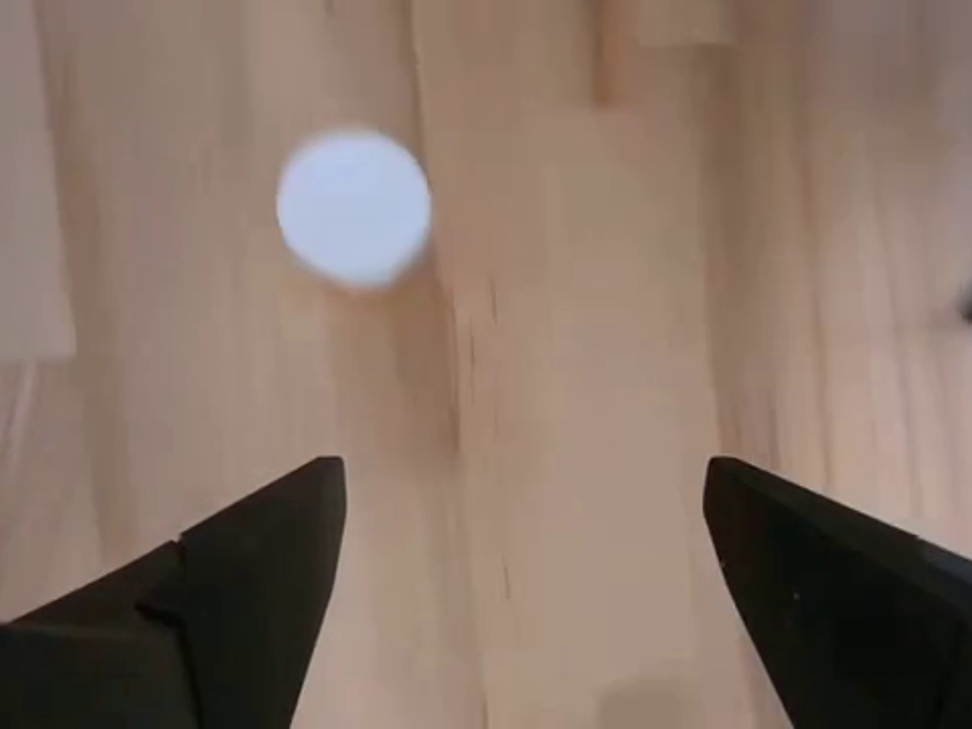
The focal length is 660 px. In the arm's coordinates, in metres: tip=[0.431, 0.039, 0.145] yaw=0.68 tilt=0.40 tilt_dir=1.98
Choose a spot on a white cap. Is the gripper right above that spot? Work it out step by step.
White cap: pixel (351, 189)
Spot straight below the gripper: (455, 422)
Gap right in the image ≈ -0.037 m
Gap up in the image ≈ 0.071 m
Image right, in the arm's axes = (cos(yaw), sin(yaw)) = (cos(0.68), sin(0.68)) = (0.778, 0.629)
Image up, in the arm's axes = (-sin(yaw), cos(yaw)) = (-0.629, 0.778)
Move = gap right × image right + gap up × image up = -0.037 × (0.778, 0.629) + 0.071 × (-0.629, 0.778) = (-0.073, 0.032) m
Goal = tip + move = (0.431, 0.039) + (-0.073, 0.032) = (0.358, 0.071) m
Distance to move = √((-0.073)² + 0.032²) = 0.080 m
Lined up (within 0.02 m)? 0.080 ≥ 0.02, so no
